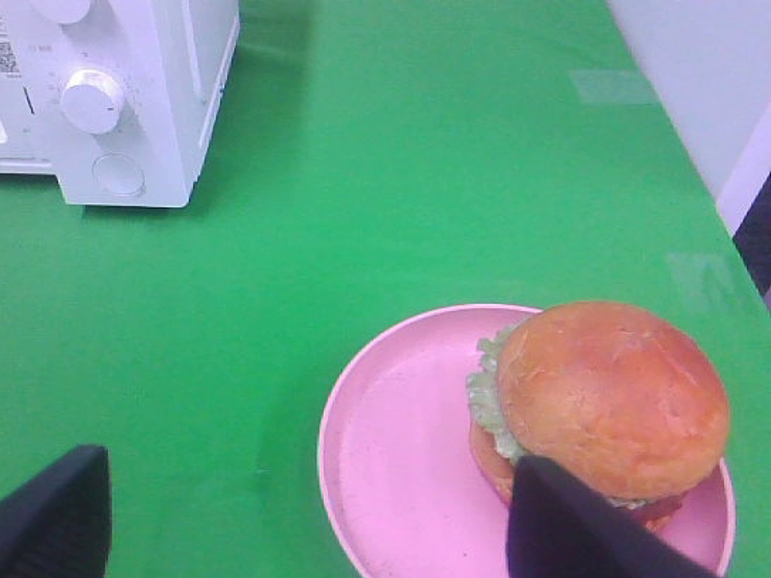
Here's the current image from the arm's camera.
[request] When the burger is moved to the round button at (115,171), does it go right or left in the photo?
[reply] Left
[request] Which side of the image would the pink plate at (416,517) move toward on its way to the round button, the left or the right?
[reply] Left
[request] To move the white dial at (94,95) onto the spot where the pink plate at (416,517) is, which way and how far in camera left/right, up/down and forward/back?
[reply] Right 0.19 m, then down 0.24 m, then back 0.07 m
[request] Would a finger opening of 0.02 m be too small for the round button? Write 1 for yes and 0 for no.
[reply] 1
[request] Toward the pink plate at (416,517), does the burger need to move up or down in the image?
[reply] Down
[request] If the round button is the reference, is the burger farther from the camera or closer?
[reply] Closer
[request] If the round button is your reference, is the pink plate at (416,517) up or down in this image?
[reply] Down
